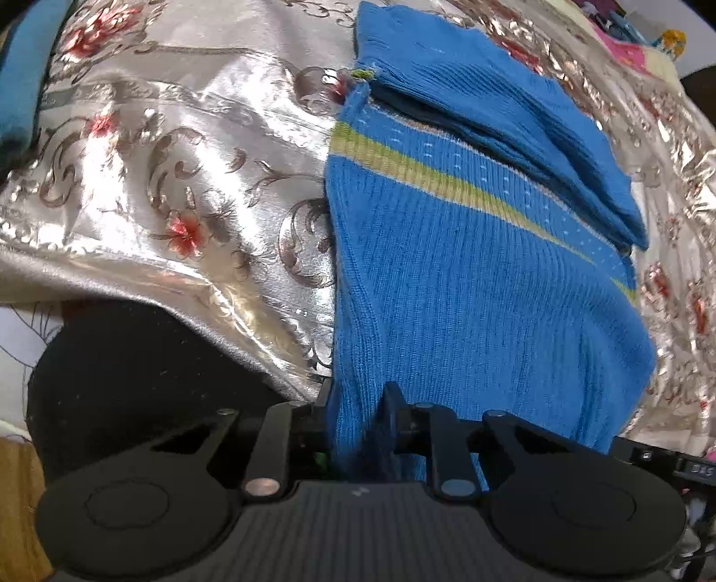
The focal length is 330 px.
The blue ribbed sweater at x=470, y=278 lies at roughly 17.8 cm from the camera.
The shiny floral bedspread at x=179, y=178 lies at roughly 14.8 cm from the camera.
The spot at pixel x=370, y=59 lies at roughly 17.9 cm from the camera.
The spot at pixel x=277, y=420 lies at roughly 8.8 cm from the camera.
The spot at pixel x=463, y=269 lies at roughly 17.8 cm from the camera.
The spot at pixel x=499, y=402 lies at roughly 16.8 cm from the camera.
